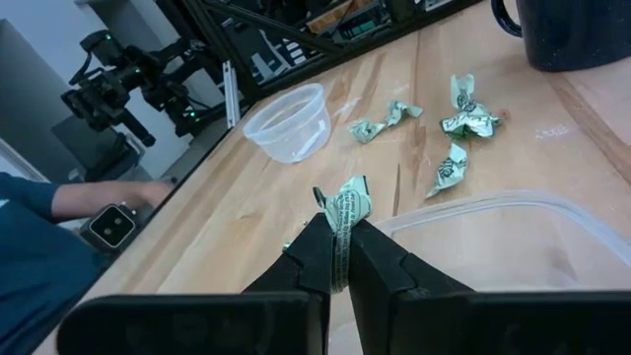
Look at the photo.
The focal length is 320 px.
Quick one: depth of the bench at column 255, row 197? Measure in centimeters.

That's 36.2 cm.

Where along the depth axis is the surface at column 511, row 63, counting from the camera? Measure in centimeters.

It's about 31.5 cm away.

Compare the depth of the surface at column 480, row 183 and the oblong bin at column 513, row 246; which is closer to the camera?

The oblong bin at column 513, row 246, it seems.

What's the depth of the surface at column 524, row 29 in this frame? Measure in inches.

The surface at column 524, row 29 sits about 10.9 in away.

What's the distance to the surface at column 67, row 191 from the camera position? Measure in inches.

It's about 34.6 in away.

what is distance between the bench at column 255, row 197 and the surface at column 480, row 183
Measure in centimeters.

That's roughly 23.2 cm.

